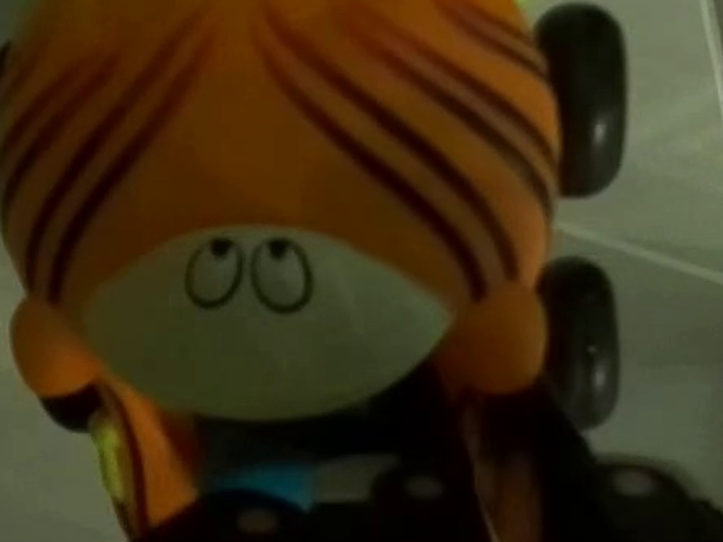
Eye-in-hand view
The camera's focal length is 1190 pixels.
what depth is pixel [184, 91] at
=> 13.9 cm
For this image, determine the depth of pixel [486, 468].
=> 15.0 cm
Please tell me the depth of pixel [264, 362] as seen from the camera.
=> 14.2 cm
